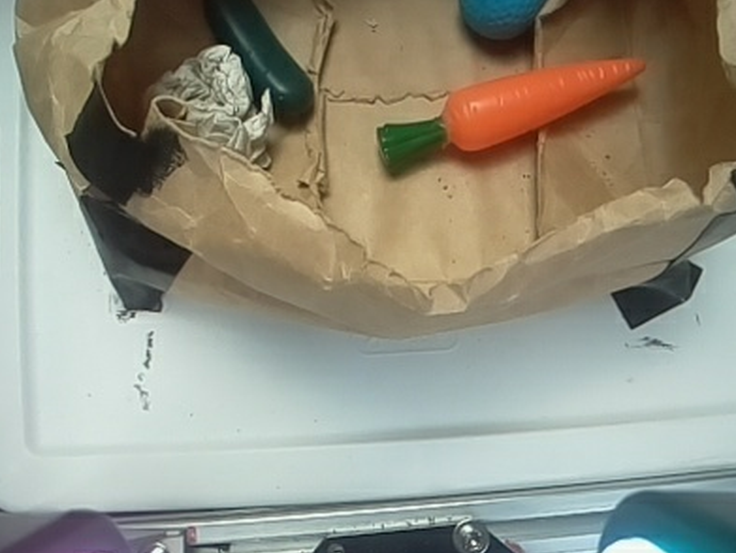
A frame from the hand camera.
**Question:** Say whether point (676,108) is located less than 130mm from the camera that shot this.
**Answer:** no

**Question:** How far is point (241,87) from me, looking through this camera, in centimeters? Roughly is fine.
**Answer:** 27

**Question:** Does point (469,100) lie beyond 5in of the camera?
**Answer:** yes

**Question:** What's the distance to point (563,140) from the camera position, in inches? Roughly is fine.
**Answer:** 12

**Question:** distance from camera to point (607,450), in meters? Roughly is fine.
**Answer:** 0.28

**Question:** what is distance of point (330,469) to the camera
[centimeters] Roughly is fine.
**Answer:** 27

